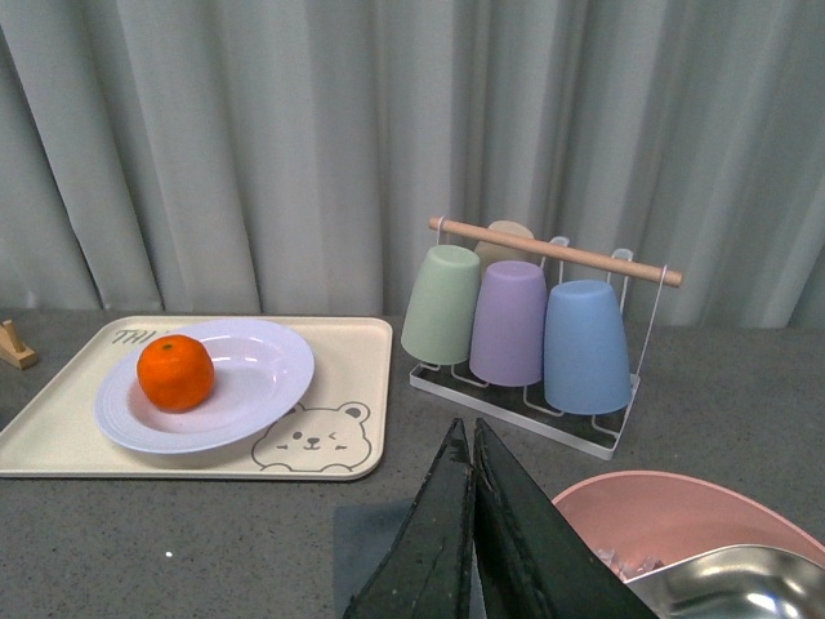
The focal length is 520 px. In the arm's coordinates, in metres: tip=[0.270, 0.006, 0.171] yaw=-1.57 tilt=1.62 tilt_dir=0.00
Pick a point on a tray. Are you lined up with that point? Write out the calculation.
Tray: pixel (348, 445)
Going straight down, the gripper lands: below the picture
Offset right in the picture ≈ -0.078 m
Offset up in the picture ≈ 0.313 m
Picture right, in the arm's axes = (cos(yaw), sin(yaw)) = (cos(-1.57), sin(-1.57)) = (0.001, -1.000)
Picture up, in the arm's axes = (-sin(yaw), cos(yaw)) = (1.000, 0.001)
Move = offset right × picture right + offset up × picture up = -0.078 × (0.001, -1.000) + 0.313 × (1.000, 0.001) = (0.313, 0.078) m
Goal = tip + move = (0.270, 0.006) + (0.313, 0.078) = (0.583, 0.084) m
Distance to move = √(0.313² + 0.078²) = 0.323 m
Lined up (within 0.02 m)? 0.323 ≥ 0.02, so no
